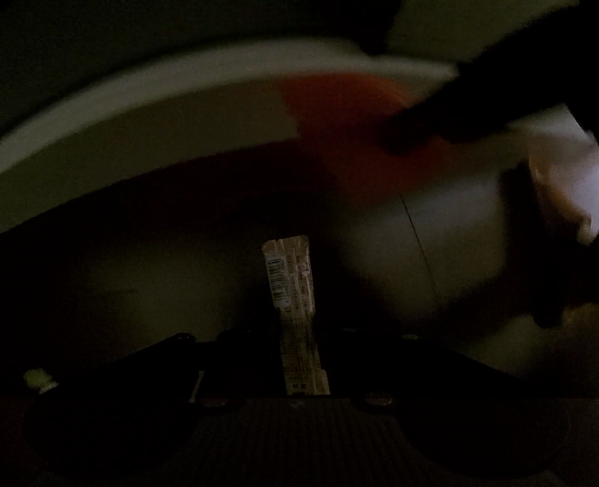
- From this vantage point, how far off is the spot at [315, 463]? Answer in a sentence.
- Looking through the camera, the spot at [315, 463] is about 43 mm away.
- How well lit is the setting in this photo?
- The setting is very dark, with only dim light reaching the scene.
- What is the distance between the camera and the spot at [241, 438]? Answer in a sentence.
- The spot at [241, 438] is at a depth of 49 mm.
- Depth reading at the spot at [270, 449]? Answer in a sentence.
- The range from the camera to the spot at [270, 449] is 46 mm.
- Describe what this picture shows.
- A dim, wide-angle view shows a narrow, pale wrapper with printing and a barcode near dark gripper fingers, with a blurry red item and a dark arm-like shape above it.
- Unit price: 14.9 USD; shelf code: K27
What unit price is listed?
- The listed unit price is 14.9 USD.
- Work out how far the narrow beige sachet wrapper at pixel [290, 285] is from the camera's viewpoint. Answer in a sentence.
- The narrow beige sachet wrapper at pixel [290, 285] appears at a camera distance of 128 mm.
